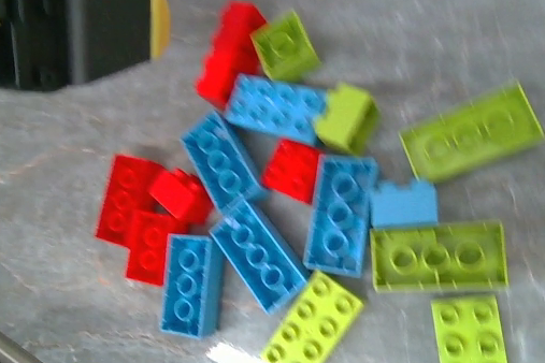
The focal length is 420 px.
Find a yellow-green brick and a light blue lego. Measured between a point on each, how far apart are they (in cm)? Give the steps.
Yellow-green brick: pixel (285, 52), depth ~ 26.0 cm
Light blue lego: pixel (269, 266), depth ~ 25.0 cm
Gap across the image ~ 13.3 cm
Depth gap = 26.0 - 25.0 = 1.0 cm
Total distance = sqrt(gap across the image**2 + depth gap**2) = sqrt(13.3**2 + 1.0**2) = 13.3 cm
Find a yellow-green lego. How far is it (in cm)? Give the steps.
Location: (326, 309)
Edge pixels: (287, 313), (334, 346)
Span in the image = sqrt((334 - 287)**2 + (346 - 313)**2) = 57 px
True span ~ 3.2 cm
Distance from the camera = focal length * true span / span in the image = 420 * 3.2 / 57 = 23.6 cm
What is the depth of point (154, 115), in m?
0.32
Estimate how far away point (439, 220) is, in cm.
23.5
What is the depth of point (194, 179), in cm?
28.0
